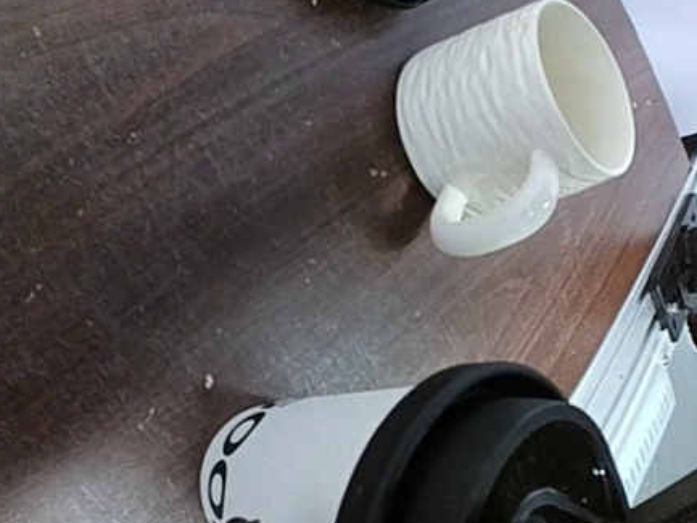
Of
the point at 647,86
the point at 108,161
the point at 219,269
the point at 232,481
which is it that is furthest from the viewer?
the point at 647,86

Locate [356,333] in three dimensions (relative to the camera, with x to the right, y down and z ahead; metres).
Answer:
(0.003, 0.031, 0.229)

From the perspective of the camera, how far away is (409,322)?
9.76 inches

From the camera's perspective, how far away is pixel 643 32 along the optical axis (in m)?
0.57

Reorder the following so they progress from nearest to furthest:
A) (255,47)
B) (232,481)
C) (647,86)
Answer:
(232,481) → (255,47) → (647,86)

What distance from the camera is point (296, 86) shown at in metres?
0.23

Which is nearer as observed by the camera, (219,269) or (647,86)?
(219,269)

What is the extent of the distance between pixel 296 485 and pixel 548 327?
0.773 feet

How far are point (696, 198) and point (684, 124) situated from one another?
0.14m

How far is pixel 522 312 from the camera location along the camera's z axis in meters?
0.30

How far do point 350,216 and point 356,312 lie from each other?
4.2 centimetres

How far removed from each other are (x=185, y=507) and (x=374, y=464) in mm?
114

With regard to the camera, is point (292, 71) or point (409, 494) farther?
point (292, 71)

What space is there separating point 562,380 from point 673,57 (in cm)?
49.3

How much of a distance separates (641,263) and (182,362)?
15.21 inches

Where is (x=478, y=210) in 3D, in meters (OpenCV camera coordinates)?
(0.063, -0.025, 0.257)

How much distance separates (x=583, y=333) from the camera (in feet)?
1.11

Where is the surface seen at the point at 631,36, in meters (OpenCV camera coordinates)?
(0.309, -0.250, 0.505)

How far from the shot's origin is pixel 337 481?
0.360 ft

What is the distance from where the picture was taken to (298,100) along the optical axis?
231 mm

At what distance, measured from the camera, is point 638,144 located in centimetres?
45.5

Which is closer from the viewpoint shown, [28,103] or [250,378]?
[28,103]

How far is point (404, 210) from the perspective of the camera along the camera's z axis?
257mm
